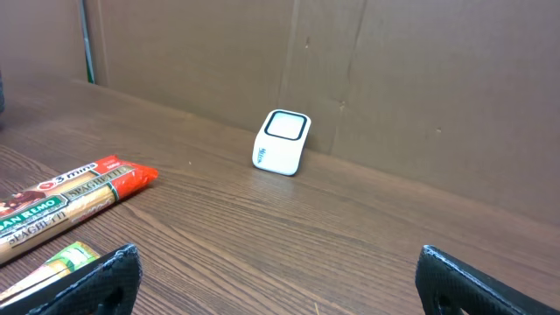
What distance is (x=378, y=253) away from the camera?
376mm

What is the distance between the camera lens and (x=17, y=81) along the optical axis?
823mm

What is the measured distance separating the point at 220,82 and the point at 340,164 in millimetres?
364

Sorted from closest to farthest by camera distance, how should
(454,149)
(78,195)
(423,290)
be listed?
(423,290) → (78,195) → (454,149)

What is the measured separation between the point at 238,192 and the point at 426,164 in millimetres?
382

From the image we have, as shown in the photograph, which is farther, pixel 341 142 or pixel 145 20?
pixel 145 20

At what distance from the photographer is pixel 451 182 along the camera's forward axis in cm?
56.0

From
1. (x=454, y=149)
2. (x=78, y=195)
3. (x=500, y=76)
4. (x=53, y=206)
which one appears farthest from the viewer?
(x=454, y=149)

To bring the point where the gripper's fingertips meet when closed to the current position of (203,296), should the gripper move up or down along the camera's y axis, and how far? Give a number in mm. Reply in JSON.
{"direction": "down", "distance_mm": 106}

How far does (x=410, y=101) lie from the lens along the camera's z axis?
0.545 m

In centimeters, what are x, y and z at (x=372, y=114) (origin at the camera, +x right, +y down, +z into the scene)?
(19.5, -8.7, 58.4)

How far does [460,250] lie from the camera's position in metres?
0.404

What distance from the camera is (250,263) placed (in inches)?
13.04

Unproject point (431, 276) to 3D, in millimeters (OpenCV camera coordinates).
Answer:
(47, 37, 85)

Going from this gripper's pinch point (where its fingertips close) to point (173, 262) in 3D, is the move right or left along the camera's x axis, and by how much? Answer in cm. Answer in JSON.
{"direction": "left", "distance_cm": 11.6}

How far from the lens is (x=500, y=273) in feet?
1.222

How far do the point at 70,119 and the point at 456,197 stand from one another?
83.2 cm

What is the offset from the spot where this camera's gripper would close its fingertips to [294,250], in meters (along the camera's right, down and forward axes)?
(0.022, 0.085, 0.265)

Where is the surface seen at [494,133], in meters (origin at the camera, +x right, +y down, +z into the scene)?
(0.388, -0.041, 0.502)

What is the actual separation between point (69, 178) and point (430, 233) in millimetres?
516

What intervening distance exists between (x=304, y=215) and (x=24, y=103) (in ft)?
2.390

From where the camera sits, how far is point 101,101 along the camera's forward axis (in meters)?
0.769

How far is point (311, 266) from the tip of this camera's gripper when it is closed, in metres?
0.267

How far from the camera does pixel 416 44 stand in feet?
1.671

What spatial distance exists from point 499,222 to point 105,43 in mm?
1094

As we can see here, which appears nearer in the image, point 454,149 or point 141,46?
point 454,149

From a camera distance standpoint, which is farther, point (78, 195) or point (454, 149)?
point (454, 149)
